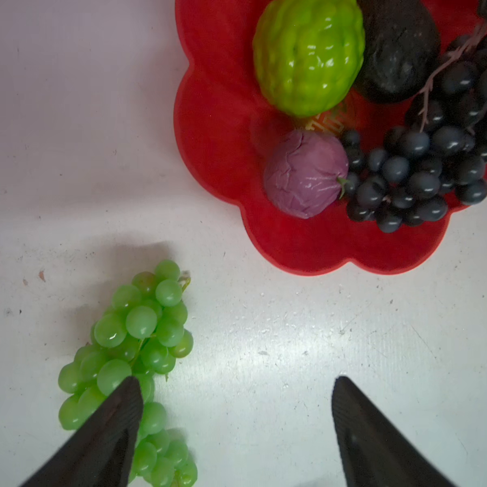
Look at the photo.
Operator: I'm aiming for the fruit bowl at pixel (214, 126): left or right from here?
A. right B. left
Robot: B
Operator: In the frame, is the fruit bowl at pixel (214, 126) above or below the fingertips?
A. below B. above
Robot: B
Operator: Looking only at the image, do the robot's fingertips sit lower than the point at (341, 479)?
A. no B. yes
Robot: A
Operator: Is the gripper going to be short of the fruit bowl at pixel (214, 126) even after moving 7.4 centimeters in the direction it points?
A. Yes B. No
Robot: A
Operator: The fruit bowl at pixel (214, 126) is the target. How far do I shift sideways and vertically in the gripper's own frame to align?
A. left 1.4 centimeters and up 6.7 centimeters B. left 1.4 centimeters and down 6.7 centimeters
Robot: A
